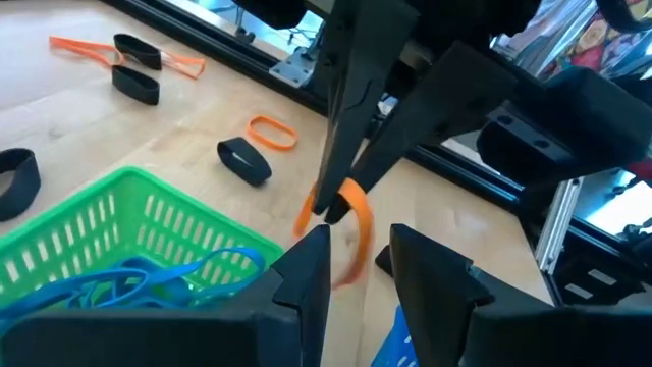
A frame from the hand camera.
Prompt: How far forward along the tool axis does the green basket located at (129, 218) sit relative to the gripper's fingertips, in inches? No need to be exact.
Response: 4 in

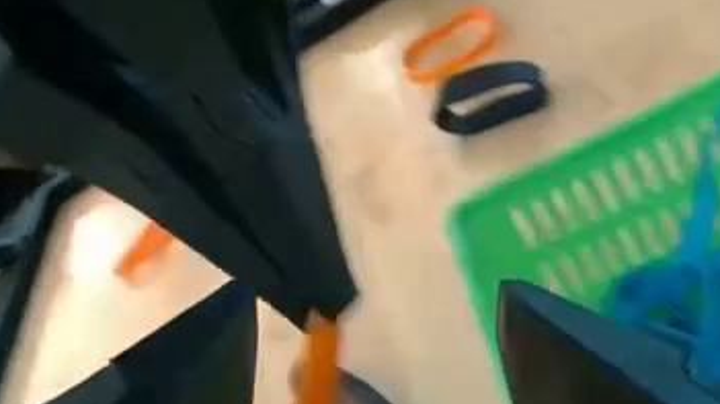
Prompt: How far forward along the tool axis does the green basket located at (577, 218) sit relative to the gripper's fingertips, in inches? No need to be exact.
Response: 4 in

